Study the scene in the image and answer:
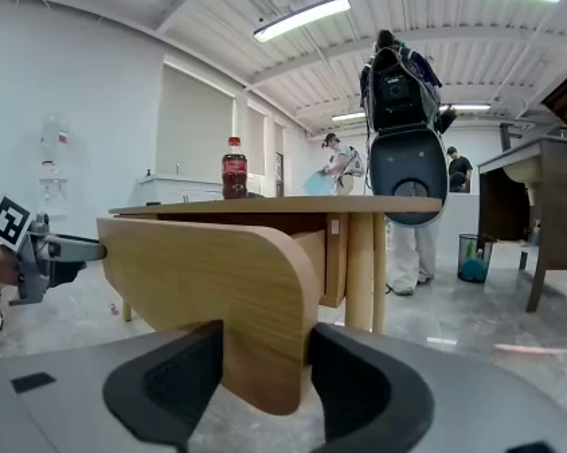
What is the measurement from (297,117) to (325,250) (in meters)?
5.434

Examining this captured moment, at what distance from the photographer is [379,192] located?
0.849m

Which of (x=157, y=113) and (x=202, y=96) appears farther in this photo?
(x=202, y=96)

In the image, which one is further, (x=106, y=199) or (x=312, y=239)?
(x=106, y=199)

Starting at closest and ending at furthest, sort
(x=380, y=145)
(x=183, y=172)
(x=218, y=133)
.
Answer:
(x=380, y=145) < (x=183, y=172) < (x=218, y=133)

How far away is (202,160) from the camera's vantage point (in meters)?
2.936

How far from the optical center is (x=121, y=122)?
1762 millimetres

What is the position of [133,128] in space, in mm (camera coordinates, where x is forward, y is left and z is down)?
(1894, 1743, -1162)

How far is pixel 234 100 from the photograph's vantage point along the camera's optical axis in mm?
3425

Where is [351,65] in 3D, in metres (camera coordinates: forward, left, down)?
(3.008, -1.252, -2.882)

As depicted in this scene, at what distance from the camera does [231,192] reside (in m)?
0.451

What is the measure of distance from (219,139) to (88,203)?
227.5cm

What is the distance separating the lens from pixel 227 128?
3.357m

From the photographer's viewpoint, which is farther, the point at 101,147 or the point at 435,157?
the point at 101,147

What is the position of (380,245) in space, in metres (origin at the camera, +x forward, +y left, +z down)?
(0.454, -0.229, 0.044)

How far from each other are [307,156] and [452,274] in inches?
210.57

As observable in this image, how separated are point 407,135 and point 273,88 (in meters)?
4.014

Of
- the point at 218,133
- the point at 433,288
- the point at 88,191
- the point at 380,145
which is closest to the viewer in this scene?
the point at 380,145

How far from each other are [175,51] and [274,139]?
275.8 centimetres

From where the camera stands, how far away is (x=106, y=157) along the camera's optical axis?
167.3 cm

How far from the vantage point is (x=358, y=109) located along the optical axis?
172.70 inches

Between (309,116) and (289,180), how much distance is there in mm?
1724

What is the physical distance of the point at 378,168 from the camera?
0.831 metres
